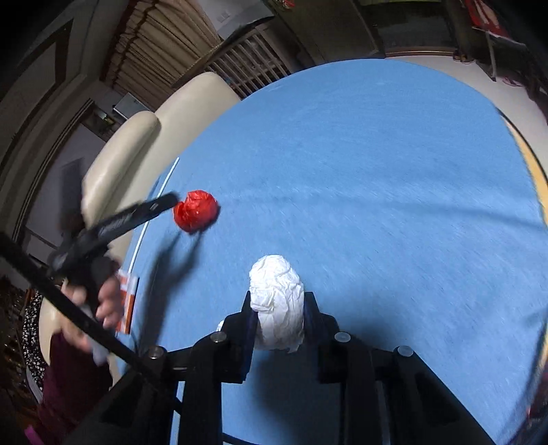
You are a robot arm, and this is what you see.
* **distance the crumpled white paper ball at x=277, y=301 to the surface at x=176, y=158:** 73.5 cm.
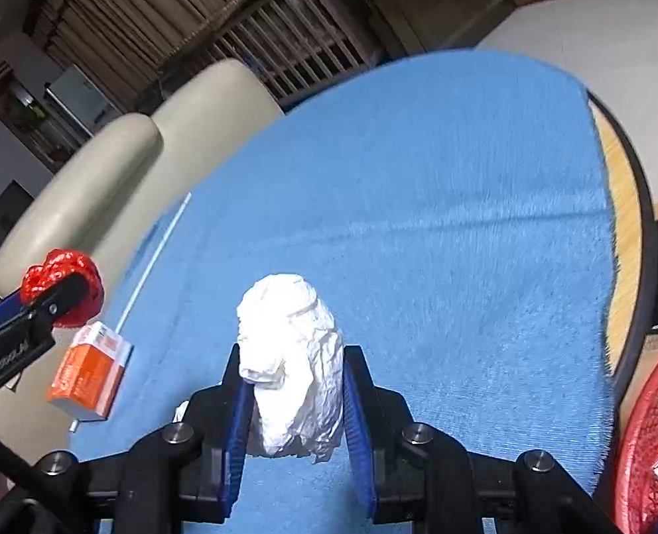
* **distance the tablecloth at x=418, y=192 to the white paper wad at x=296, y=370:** 36.1 cm.
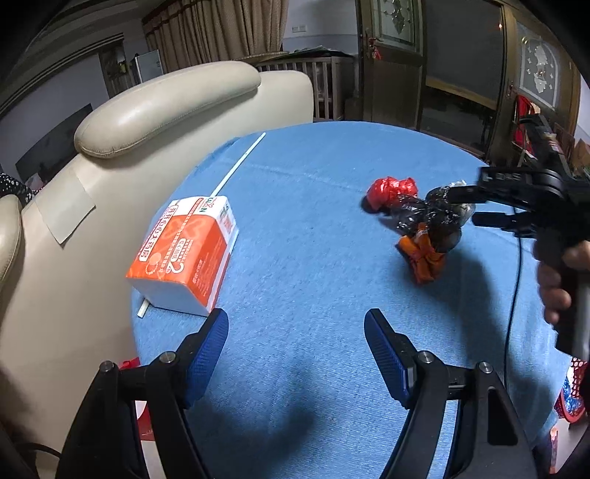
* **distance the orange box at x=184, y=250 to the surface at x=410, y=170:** 46.2 cm.
